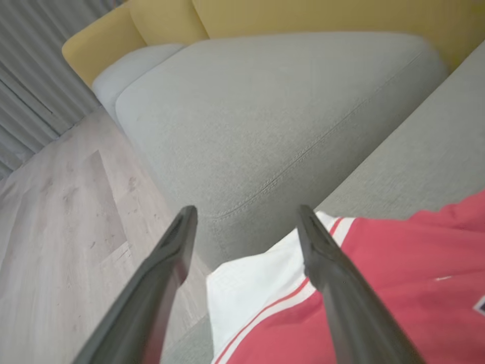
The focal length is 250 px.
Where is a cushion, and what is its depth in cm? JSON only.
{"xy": [259, 114], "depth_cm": 43.3}
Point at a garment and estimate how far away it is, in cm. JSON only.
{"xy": [464, 266], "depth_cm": 14.4}
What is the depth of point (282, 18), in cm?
76.4
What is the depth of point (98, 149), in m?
1.826
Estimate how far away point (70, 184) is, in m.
1.607
